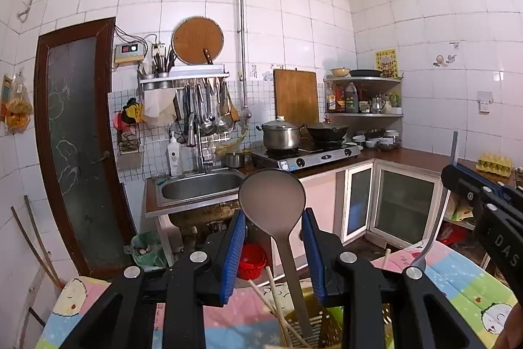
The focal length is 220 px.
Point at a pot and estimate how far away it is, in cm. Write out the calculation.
Location: (281, 135)
Endpoints: (263, 133), (300, 133)
Size in the image = 300 - 263 = 37 px
Actual size ≈ 23.0 cm
Depth = focal length * actual size / size in the image = 220 * 23.0 / 37 = 136.8 cm
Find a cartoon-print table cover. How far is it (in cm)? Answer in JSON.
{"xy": [237, 329], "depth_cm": 32.4}
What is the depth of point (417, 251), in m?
0.47
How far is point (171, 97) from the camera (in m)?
1.22
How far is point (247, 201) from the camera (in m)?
0.12
